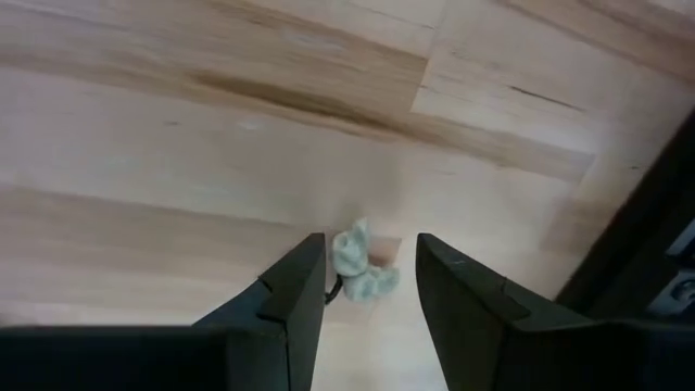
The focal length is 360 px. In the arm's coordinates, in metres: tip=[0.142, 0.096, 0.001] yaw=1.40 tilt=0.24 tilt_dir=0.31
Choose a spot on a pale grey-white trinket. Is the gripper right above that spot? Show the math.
Pale grey-white trinket: at (359, 264)
Going straight down, the gripper lands at: (375, 236)
Offset right in the picture ~ -0.006 m
Offset up in the picture ~ -0.006 m
Picture right, in the arm's axes = (cos(yaw), sin(yaw)) = (cos(1.40), sin(1.40)) = (0.170, 0.985)
Picture up, in the arm's axes = (-sin(yaw), cos(yaw)) = (-0.985, 0.170)
Move = offset right * picture right + offset up * picture up = -0.006 * (0.170, 0.985) + (-0.006) * (-0.985, 0.170) = (0.005, -0.007) m
Target = tip + move = (0.142, 0.096) + (0.005, -0.007) = (0.147, 0.089) m
Length of the move = sqrt(0.005**2 + (-0.007)**2) = 0.009 m
Lined up (within 0.02 m)? 0.009 < 0.02, so yes
